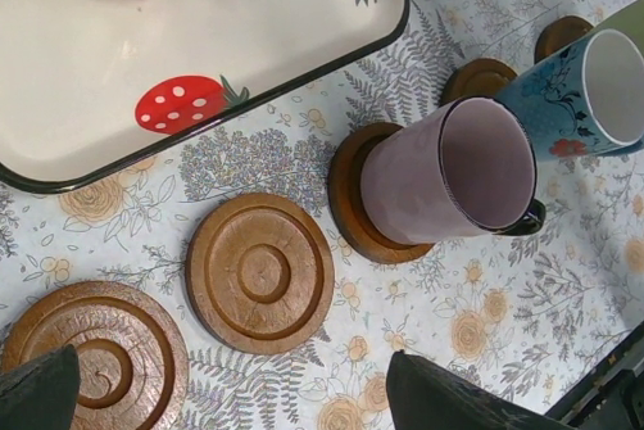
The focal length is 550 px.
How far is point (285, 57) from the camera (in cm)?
39.9
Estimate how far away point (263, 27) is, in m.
0.393
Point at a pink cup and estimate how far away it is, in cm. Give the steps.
Position in the image: (417, 173)
Opposite edges: (361, 179), (536, 162)
Size in pixels = sqrt((536 - 361)^2 + (179 - 162)^2) = 176 px
Actual size: about 11.5 cm
Distance from the camera = focal length * actual size / size in pixels = 550 * 11.5 / 176 = 35.9 cm
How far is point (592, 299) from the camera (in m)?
0.541
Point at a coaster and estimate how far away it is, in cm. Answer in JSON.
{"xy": [100, 317], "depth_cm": 32.7}
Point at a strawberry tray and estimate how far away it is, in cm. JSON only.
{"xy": [81, 77], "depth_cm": 33.5}
